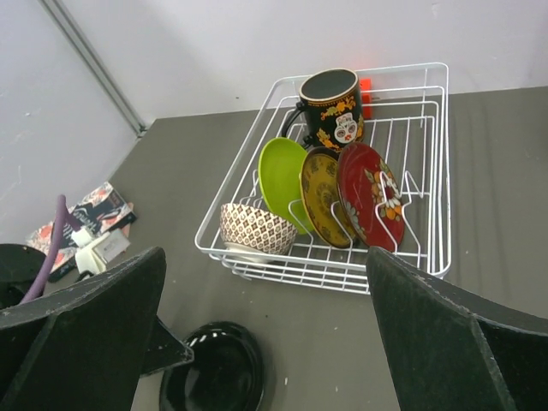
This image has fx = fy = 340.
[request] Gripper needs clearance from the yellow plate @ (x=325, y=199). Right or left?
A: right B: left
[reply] B
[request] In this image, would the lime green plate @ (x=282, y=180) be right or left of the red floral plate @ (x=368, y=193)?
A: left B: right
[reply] A
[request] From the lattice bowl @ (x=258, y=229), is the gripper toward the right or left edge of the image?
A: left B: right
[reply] B
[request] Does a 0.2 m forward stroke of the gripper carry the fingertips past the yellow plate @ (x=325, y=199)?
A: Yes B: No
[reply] B
